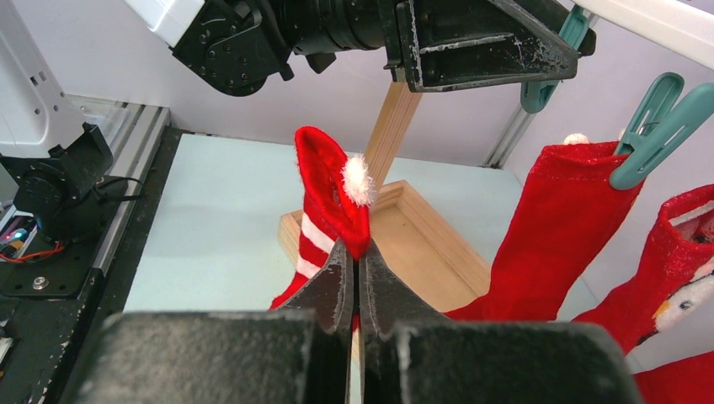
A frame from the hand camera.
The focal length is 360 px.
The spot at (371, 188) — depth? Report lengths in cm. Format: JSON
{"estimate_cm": 12.9}
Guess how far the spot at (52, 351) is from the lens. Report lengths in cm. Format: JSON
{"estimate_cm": 36.5}
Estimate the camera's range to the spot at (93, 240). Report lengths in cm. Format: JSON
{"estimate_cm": 45.3}
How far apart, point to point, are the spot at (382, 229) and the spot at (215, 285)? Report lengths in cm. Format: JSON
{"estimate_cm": 26.7}
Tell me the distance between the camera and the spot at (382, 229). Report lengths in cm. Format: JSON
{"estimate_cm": 59.9}
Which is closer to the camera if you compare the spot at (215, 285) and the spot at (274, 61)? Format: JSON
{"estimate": "spot at (274, 61)"}
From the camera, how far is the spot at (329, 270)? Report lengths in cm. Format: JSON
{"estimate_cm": 10.3}
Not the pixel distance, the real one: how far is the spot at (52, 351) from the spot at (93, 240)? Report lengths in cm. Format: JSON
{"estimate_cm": 13.8}
